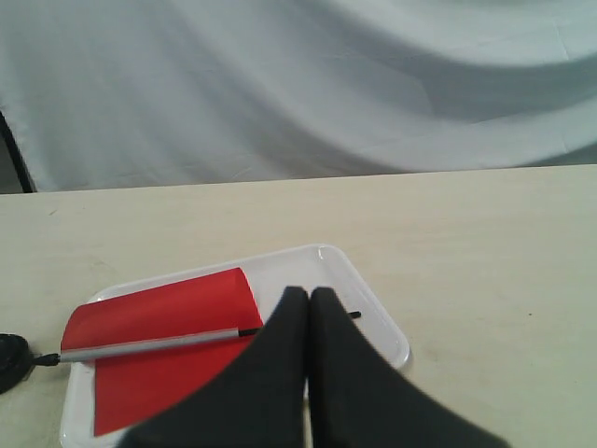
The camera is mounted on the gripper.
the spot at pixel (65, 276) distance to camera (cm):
51.9
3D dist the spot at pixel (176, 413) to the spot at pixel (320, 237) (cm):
49.8
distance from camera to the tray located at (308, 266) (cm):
50.2
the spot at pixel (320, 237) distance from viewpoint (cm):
55.6
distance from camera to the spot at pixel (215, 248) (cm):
55.1
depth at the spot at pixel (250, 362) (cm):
7.9
